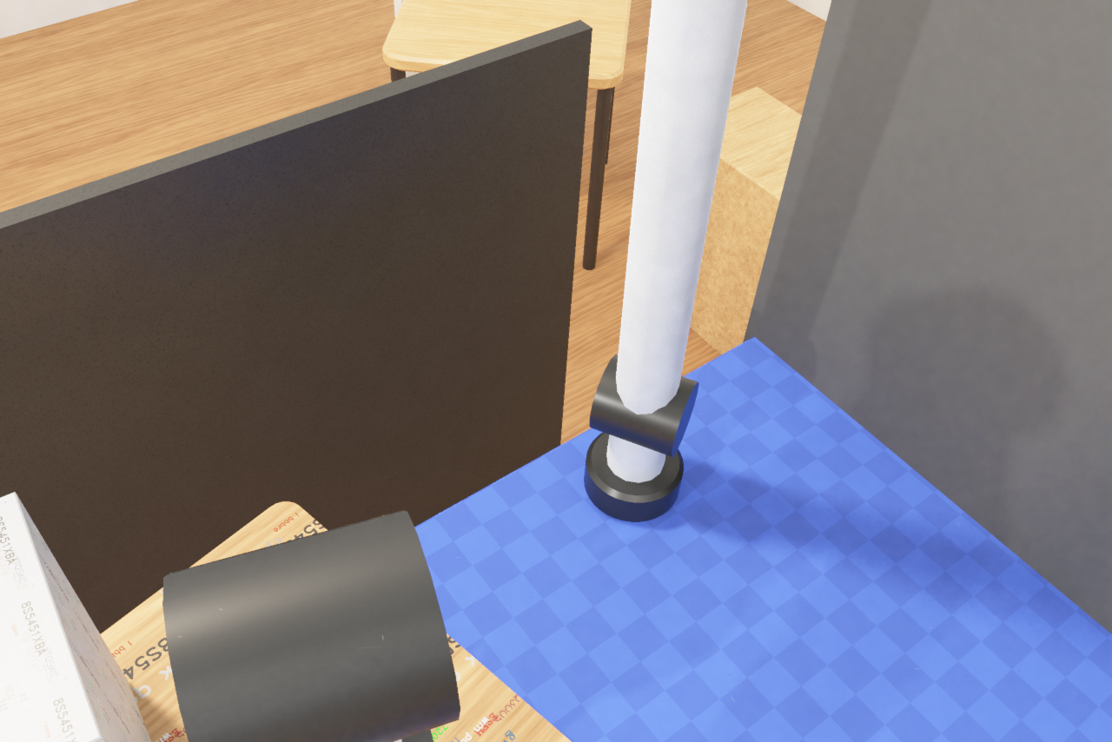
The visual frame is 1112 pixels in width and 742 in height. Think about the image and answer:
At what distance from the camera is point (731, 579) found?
0.78m

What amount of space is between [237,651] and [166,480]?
0.77 metres

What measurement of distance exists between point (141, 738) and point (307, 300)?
1.577 ft

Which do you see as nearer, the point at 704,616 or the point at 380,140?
the point at 704,616

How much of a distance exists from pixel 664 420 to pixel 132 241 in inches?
18.37

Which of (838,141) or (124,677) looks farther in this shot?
(838,141)

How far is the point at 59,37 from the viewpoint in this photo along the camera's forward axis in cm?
264.9

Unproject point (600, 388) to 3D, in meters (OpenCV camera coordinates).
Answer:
(0.033, 0.013, 0.742)

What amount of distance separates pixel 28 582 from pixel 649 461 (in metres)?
0.44

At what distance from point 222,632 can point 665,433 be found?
45.5 centimetres

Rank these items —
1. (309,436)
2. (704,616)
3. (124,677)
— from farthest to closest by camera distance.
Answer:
(309,436)
(704,616)
(124,677)

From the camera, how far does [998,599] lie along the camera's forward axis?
0.78 meters

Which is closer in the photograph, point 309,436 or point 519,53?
point 519,53

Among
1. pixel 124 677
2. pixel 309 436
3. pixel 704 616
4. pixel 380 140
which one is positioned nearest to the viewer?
pixel 124 677

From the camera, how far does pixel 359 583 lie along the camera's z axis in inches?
13.16

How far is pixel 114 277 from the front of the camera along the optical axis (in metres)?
0.84

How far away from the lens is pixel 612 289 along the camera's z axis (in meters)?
2.07

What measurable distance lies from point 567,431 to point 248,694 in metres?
1.49

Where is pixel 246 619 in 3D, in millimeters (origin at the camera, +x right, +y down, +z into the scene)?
(-101, 81, 324)

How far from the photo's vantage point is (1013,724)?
2.332 feet

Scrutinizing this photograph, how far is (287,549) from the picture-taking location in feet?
1.15

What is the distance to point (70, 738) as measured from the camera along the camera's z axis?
0.45m

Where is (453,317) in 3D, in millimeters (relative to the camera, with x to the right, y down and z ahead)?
(-118, -62, 1152)
